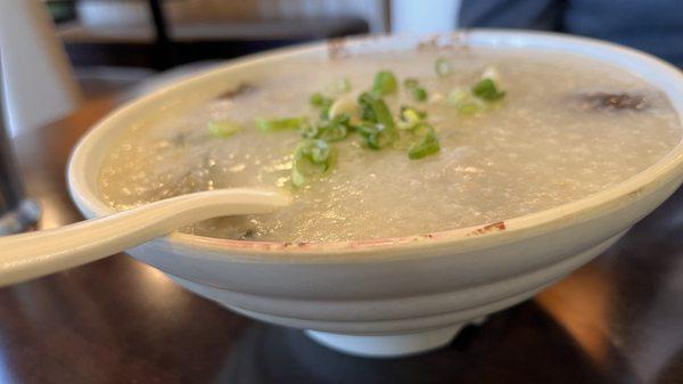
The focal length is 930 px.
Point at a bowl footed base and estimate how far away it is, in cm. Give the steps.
Position in the image: (389, 342)
Edge pixels: (307, 335), (485, 319)
Apparent span = √((485 − 307)² + (335 − 319)²) = 179 px
Real span ≈ 5.6 cm
Distance from the camera = focal length × real span / apparent span = 930 × 5.6 / 179 = 29.1 cm
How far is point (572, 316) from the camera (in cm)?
30.2
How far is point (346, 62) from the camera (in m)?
0.43
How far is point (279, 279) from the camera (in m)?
0.24
